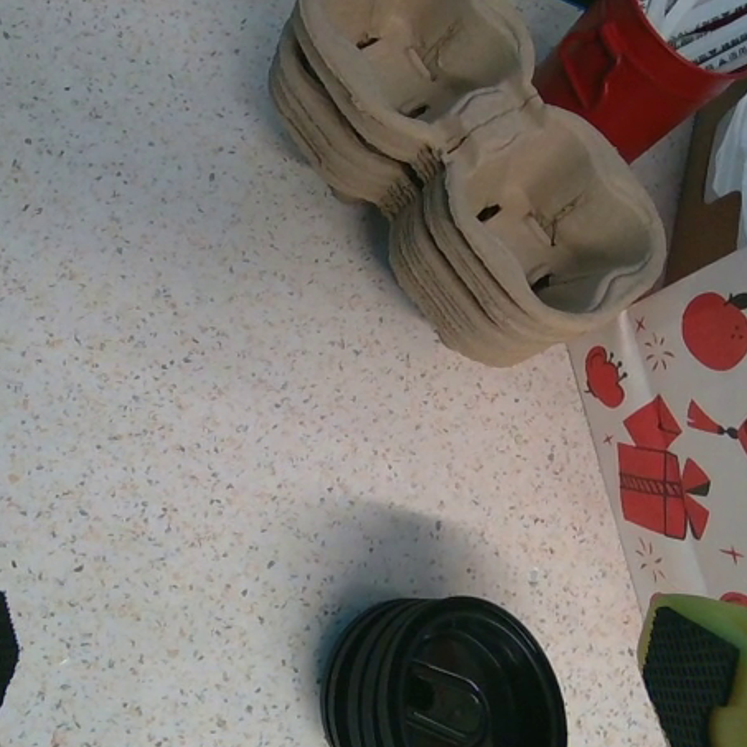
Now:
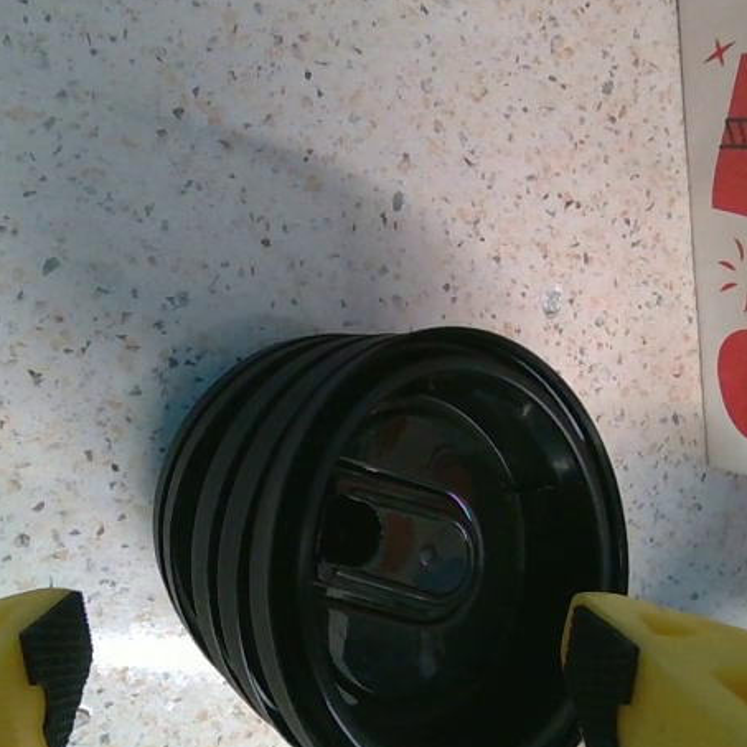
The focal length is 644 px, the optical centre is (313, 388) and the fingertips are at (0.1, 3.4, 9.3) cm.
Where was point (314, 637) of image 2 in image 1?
[408, 742]
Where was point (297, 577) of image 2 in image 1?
[396, 709]
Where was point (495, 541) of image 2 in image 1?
[496, 709]
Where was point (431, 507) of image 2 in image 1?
[460, 687]
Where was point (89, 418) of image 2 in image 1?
[284, 642]
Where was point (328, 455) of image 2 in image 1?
[407, 656]
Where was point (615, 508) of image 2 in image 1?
[558, 699]
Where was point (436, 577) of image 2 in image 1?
[464, 724]
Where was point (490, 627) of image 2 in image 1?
out of view
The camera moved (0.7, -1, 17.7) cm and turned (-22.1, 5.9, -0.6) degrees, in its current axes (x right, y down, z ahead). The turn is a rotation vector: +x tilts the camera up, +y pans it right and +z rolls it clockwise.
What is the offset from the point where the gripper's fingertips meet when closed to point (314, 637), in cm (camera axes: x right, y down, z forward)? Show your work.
Match in image 1: (408, 742)
Lens distortion: small
Without the rotation = (408, 742) rotated by (22.1, -5.9, 0.6) degrees = (331, 462)
Shift in y = 462 - 637 = -175 px
Pixels from centre = 462 - 388 = 74 px
Depth = (focal length * move down - pixels from centre * move ahead) / shift = (644 * (-1) - 74 * 17.7) / (-175) = (-644 - 1309.8) / (-175) = -1953.8 / (-175) = 11.2 cm
Right of the camera = (x - centre x) * depth / focal length = (314 - 313) * 11.2 / 644 = 0.0 cm
Down from the camera = (y - centre y) * depth / focal length = (637 - 388) * 11.2 / 644 = 4.3 cm
From the fingertips = (right, down, depth) - fingertips = (0.0, 4.3, 11.2) - (0.1, 3.4, 9.3) = (-0.1, 0.9, 1.9) cm
Between the fingers? maybe
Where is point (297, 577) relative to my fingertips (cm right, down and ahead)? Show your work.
Match in image 1: (396, 709)
Lens distortion: small
Without the rotation = (396, 709) rotated by (22.1, -5.9, 0.6) degrees = (322, 437)
Shift in y = 437 - 577 = -140 px
Pixels from centre = 437 - 388 = 49 px
Depth = (focal length * move down - pixels from centre * move ahead) / shift = (644 * (-1) - 49 * 17.7) / (-140) = (-644 - 867.3) / (-140) = -1511.3 / (-140) = 10.8 cm
Right of the camera = (x - centre x) * depth / focal length = (297 - 313) * 10.8 / 644 = -0.3 cm
Down from the camera = (y - centre y) * depth / focal length = (577 - 388) * 10.8 / 644 = 3.2 cm
From the fingertips = (right, down, depth) - fingertips = (-0.3, 3.2, 10.8) - (0.1, 3.4, 9.3) = (-0.4, -0.2, 1.5) cm
Between the fingers? maybe
